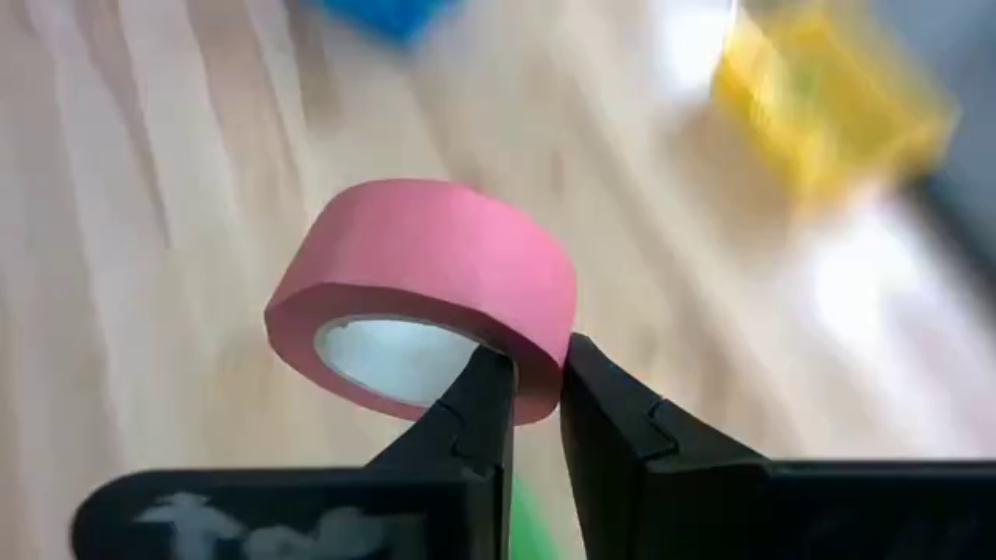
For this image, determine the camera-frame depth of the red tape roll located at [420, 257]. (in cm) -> 8.7
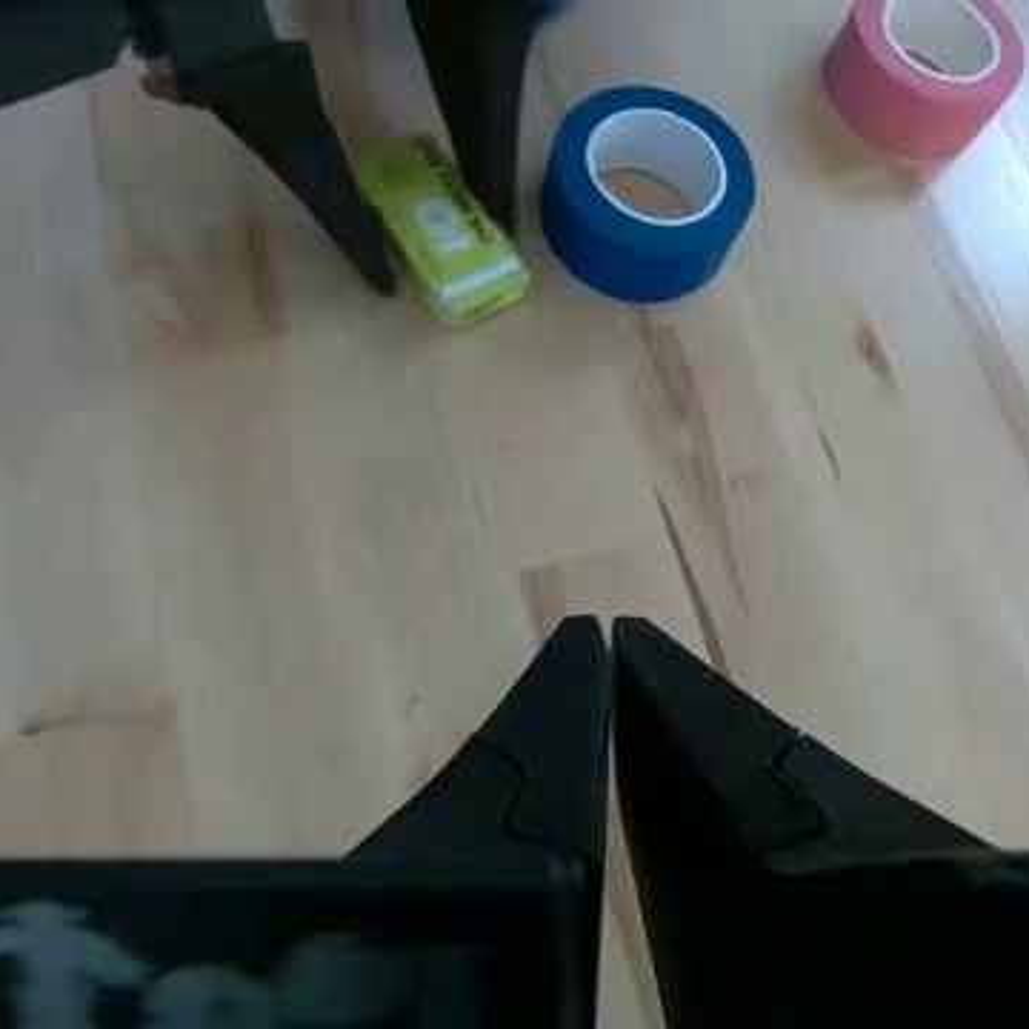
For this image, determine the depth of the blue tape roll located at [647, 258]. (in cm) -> 26.3
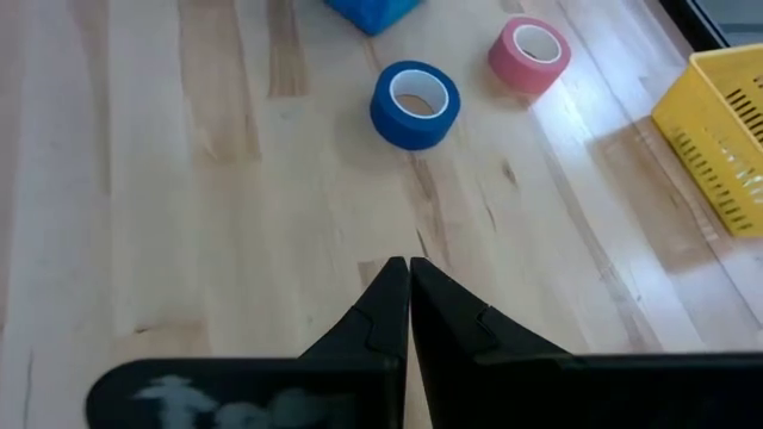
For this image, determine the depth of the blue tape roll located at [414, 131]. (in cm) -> 26.0
